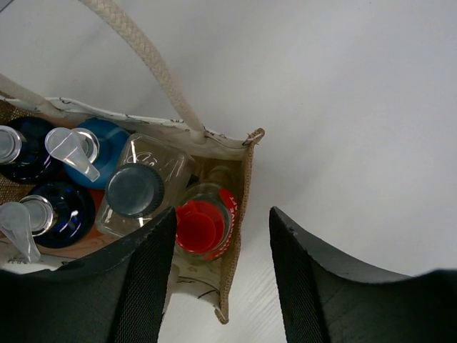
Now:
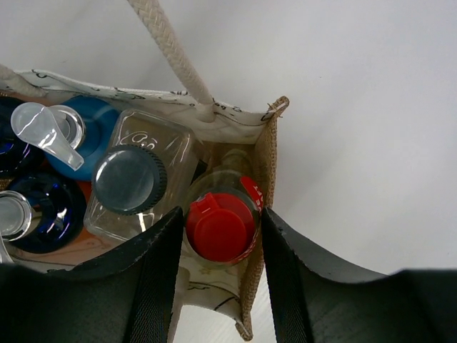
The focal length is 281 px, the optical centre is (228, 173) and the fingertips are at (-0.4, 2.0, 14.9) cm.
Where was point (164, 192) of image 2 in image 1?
[161, 201]
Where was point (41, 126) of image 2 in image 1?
[68, 146]
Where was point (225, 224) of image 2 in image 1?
[200, 224]
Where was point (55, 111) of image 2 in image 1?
[78, 134]
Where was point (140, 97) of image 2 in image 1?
[145, 122]
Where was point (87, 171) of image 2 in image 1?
[100, 181]
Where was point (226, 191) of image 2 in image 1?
[206, 200]
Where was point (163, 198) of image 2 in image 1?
[160, 206]
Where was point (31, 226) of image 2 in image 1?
[51, 224]
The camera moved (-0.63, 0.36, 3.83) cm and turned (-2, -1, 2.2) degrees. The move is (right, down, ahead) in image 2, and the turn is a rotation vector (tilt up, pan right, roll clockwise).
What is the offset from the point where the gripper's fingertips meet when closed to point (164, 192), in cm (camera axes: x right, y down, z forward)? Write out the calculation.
In image 1: (161, 201)
Lens distortion: small
Without the rotation = (161, 201) rotated by (2, 1, -2.2) degrees = (167, 193)
Disparity in x = 167 - 164 = 3 px, too small to triangulate
Depth by eye ≈ 14.6 cm
Right of the camera = (x - centre x) · depth / focal length = (164 - 228) · 14.6 / 281 = -3.3 cm
Down from the camera = (y - centre y) · depth / focal length = (192 - 173) · 14.6 / 281 = 1.0 cm
Offset = (right, down, depth) - fingertips = (-3.3, 1.0, 14.6) - (-0.4, 2.0, 14.9) = (-2.9, -1.0, -0.3) cm
Between the fingers? maybe
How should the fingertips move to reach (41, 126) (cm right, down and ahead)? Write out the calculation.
In image 1: (68, 146)
Lens distortion: small
Without the rotation = (68, 146) rotated by (2, 1, -2.2) degrees = (73, 142)
Disparity in x = 73 - 41 = 32 px
Pixels from centre = 73 - 228 = -155 px
Depth = (focal length · move right - pixels from centre · move ahead) / disparity = (281 · (-0.63) - (-155) · 3.83) / 32 = (-177.03 - (-593.65)) / 32 = 416.62 / 32 = 13.0 cm
Right of the camera ≈ -8.8 cm
Down from the camera ≈ -2.2 cm
Offset = (right, down, depth) - fingertips = (-8.8, -2.2, 13.0) - (-0.4, 2.0, 14.9) = (-8.4, -4.2, -1.9) cm
Between the fingers? no
